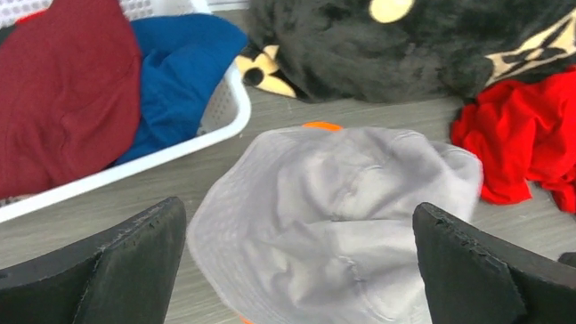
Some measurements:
Applying a synthetic depth-of-field filter focused right near the lens, which would lose more detail, the grey hat near (299,236) or the blue hat near (191,44)?
(a) the grey hat
(b) the blue hat
b
Which direction, left or right, is a sideways-moving arm going if it passes over the blue hat near (191,44) before the dark red hat near (40,112)?
(a) right
(b) left
b
With image rows numbered from the top starting at zero, is the row number of the grey hat near (299,236) larger than that of the dark red hat near (40,112)?
(a) yes
(b) no
a
Suppose the grey hat near (299,236) leans over sideways onto the blue hat near (191,44). Which side of the grey hat near (299,236) should be propped, right or left, camera's view?
(a) right
(b) left
b
Using a depth slice that isolates whichever of the grey hat near (299,236) and the dark red hat near (40,112) is nearer, would the slice exclude the dark red hat near (40,112)?
(a) no
(b) yes
b
From the camera's view, would pushing the dark red hat near (40,112) on its right side make it slide toward the grey hat near (299,236)?
(a) yes
(b) no
b
